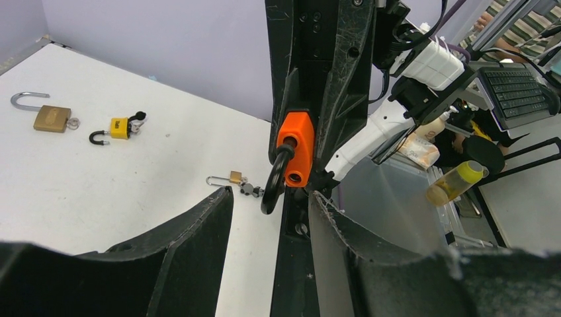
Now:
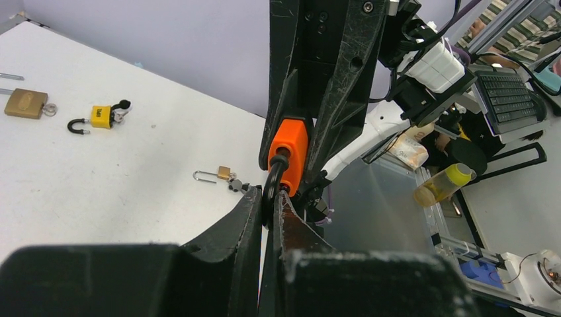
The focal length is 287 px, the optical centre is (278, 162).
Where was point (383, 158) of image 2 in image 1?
[393, 159]
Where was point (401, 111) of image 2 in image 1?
[404, 110]
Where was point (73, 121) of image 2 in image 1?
[94, 133]
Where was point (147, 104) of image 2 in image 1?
[161, 115]
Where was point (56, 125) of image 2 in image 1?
[79, 137]
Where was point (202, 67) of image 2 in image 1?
[212, 77]
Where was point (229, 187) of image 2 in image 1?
[241, 191]
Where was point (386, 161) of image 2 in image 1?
[396, 161]
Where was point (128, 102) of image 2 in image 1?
[144, 114]
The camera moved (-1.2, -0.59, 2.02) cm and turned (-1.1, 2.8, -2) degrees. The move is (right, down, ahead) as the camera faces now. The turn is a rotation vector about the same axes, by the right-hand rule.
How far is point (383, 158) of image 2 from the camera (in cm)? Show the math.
In image 1: (393, 159)
Lens distortion: small
With the camera's turn undone = (393, 159) rotated by (1.1, -2.8, 2) degrees = (377, 157)
Shift in x = 377 - 383 = -6 px, too small to triangulate
Depth by eye ≈ 98.3 cm
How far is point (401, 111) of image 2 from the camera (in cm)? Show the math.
In image 1: (404, 110)
Lens distortion: small
With the camera's turn undone = (404, 110) rotated by (1.1, -2.8, 2) degrees = (390, 110)
Shift in x = 390 - 401 = -11 px
Pixels from centre = 390 - 278 = 112 px
Depth = (focal length × move right - pixels from centre × move ahead) / shift = (287 × (-1.2) - 112 × 2.02) / (-11) = (-344.4 - 226.24) / (-11) = -570.64 / (-11) = 51.9 cm
